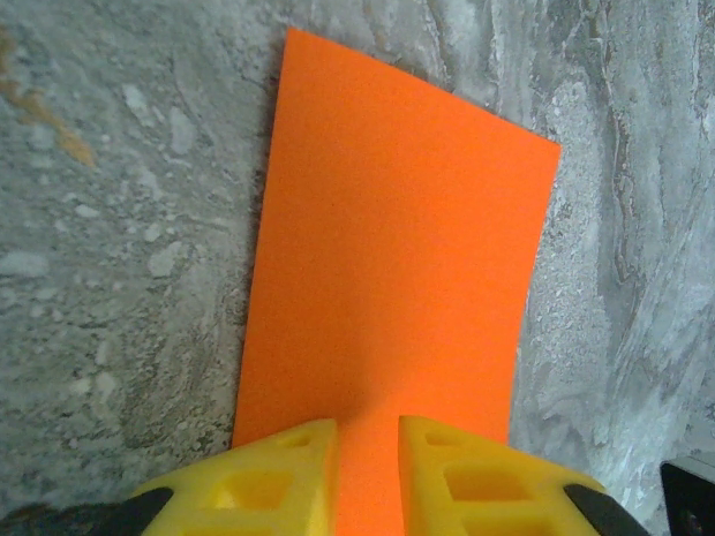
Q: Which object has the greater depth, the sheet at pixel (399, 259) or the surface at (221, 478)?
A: the sheet at pixel (399, 259)
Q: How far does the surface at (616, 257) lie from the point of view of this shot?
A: 19.3 centimeters
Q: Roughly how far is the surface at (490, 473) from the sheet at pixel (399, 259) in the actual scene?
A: 4.2 centimeters
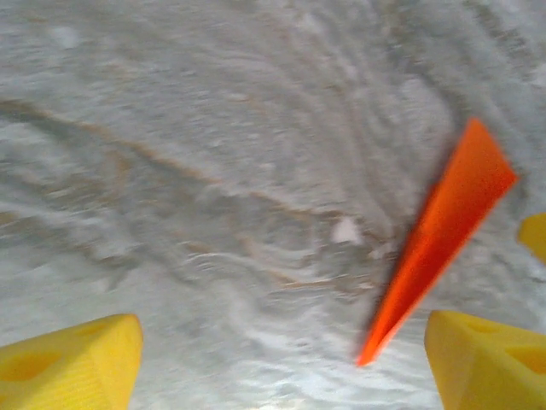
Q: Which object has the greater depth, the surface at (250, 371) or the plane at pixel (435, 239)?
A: the plane at pixel (435, 239)
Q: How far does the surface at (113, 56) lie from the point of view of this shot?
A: 16.0 centimeters
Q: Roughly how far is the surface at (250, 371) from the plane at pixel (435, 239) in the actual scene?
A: 15.6 centimeters
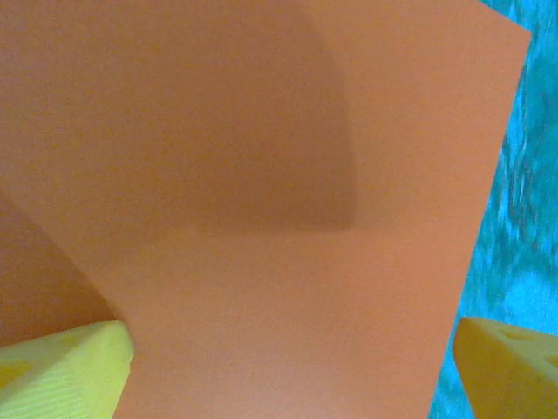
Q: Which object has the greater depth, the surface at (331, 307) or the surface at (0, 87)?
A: the surface at (331, 307)
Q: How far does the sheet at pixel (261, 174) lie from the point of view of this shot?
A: 10.1 centimeters
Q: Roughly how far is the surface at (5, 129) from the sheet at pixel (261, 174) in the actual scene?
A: 6.2 centimeters
